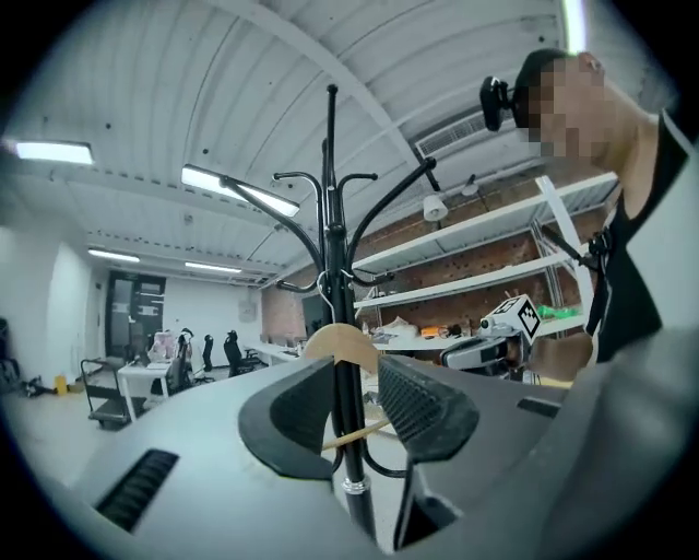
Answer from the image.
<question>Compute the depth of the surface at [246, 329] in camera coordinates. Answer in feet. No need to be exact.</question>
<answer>15</answer>
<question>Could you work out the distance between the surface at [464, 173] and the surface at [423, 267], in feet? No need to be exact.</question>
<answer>4</answer>
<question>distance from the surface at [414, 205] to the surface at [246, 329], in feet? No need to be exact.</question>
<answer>18</answer>
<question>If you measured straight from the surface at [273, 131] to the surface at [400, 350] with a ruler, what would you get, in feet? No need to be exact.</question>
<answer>8</answer>
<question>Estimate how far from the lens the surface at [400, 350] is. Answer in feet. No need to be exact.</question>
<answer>6</answer>
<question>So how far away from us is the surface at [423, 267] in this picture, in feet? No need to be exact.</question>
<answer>6</answer>
